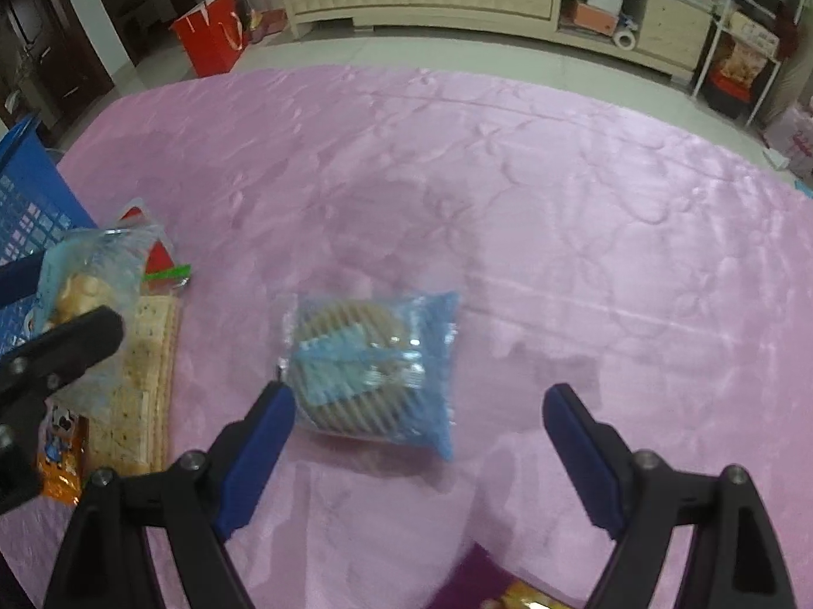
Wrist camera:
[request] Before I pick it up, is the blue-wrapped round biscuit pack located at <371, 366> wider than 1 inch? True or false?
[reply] true
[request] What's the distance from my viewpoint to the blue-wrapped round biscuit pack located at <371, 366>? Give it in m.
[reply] 0.141 metres from the camera.
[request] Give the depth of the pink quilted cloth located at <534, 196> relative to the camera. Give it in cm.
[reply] That's 20.5 centimetres.
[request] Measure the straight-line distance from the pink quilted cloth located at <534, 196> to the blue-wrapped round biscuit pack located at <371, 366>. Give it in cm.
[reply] I'd say 14.1 centimetres.
